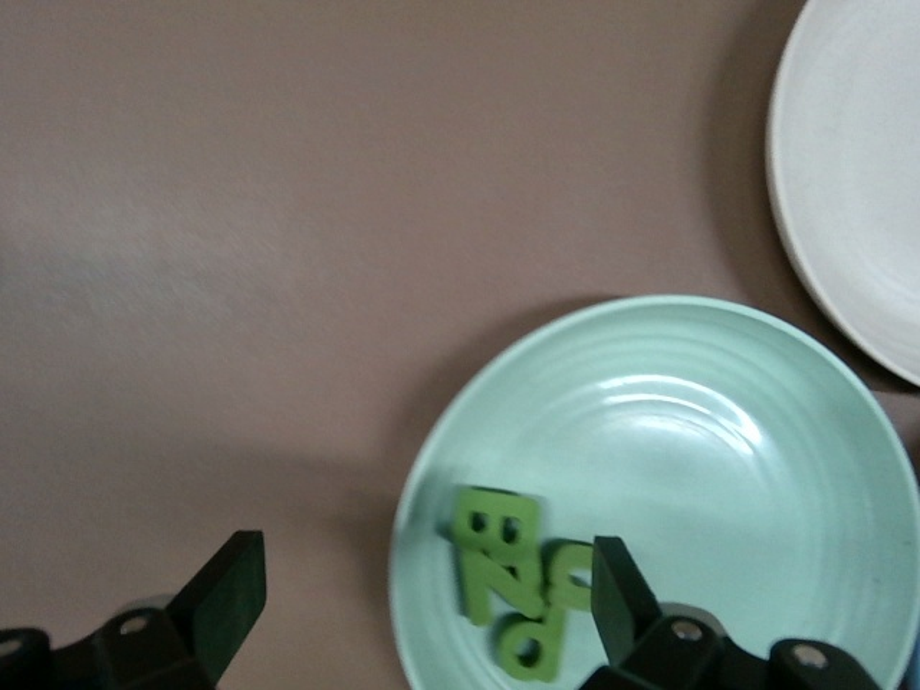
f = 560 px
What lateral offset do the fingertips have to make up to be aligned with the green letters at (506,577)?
The off-center distance of the green letters at (506,577) from the gripper centerline is 26 mm right.
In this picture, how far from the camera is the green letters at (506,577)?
The range from the camera to the green letters at (506,577) is 208 mm.
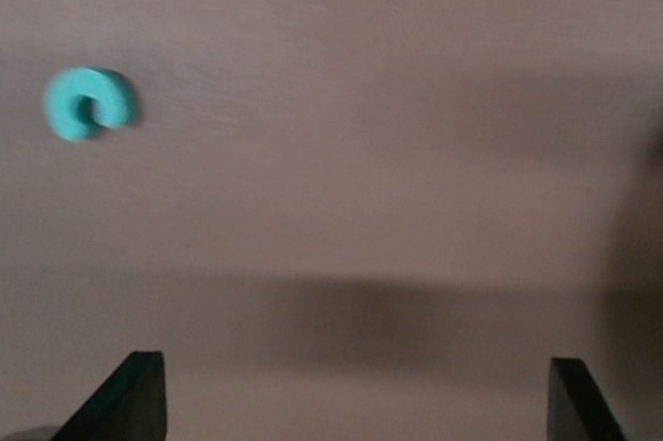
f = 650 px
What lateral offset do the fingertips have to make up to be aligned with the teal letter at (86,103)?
The off-center distance of the teal letter at (86,103) from the gripper centerline is 93 mm left.
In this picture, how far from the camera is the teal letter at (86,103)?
The range from the camera to the teal letter at (86,103) is 215 mm.
